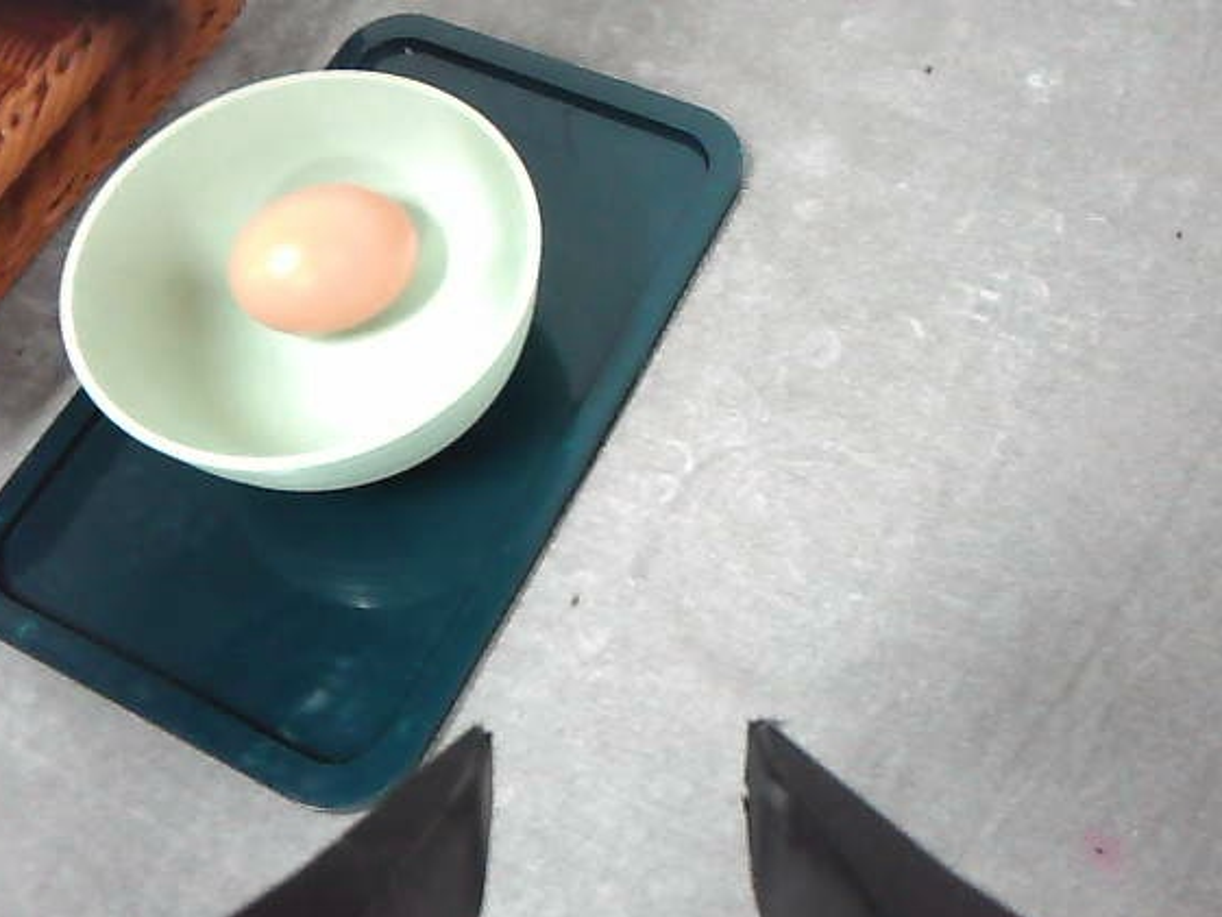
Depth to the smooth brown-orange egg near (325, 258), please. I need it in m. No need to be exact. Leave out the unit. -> 0.30
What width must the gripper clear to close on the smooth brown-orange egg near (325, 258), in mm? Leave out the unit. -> 58
